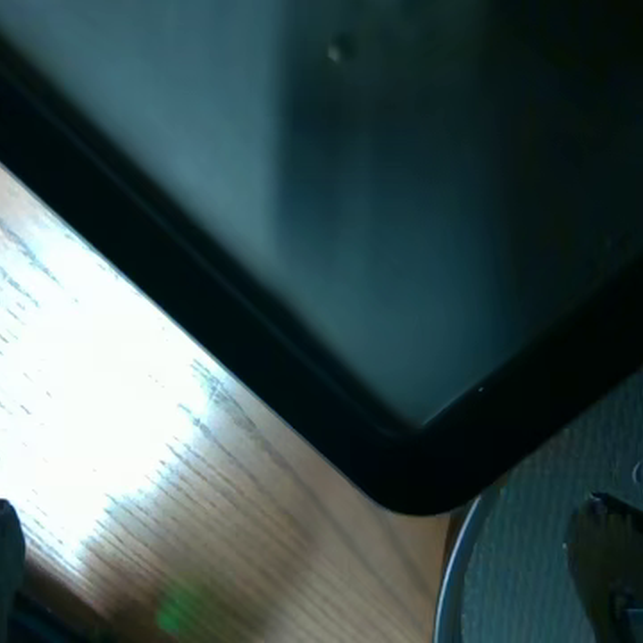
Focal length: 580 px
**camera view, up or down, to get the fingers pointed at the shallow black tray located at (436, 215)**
Up

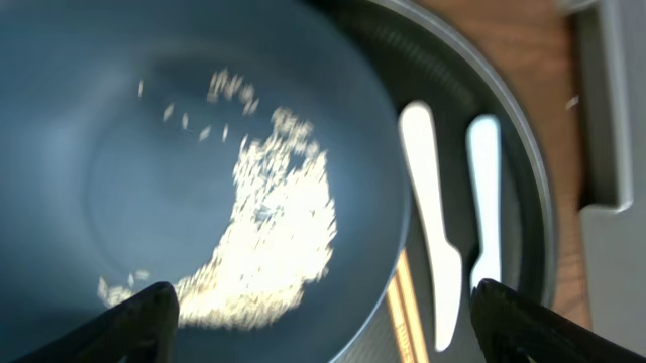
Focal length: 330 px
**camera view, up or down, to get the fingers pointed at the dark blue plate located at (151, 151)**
Up

